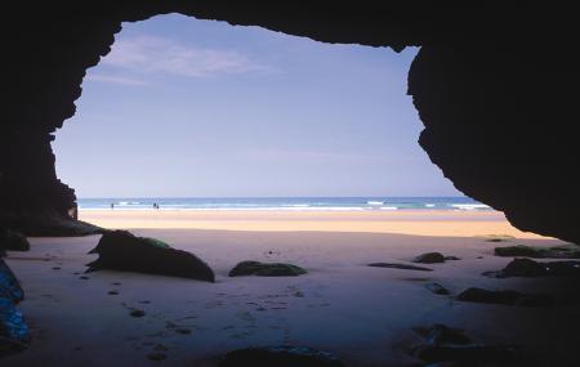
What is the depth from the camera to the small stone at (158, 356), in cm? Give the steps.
Opposite edges: (147, 357), (166, 356)
True size parallel to the image plane: about 16.6 cm
Size in pixels = sqrt((166 - 147)^2 + (357 - 356)^2) = 19 px
Focal length: about 430 px
Distance from the camera = focal length * true size / size in pixels = 430 * 16.6 / 19 = 375.7 cm
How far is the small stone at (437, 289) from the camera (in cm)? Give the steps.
Opposite edges: (425, 285), (450, 293)
True size parallel to the image plane: about 42.2 cm
Size in pixels = sqrt((450 - 425)^2 + (293 - 285)^2) = 26 px
Distance from the camera = focal length * true size / size in pixels = 430 * 42.2 / 26 = 697.9 cm
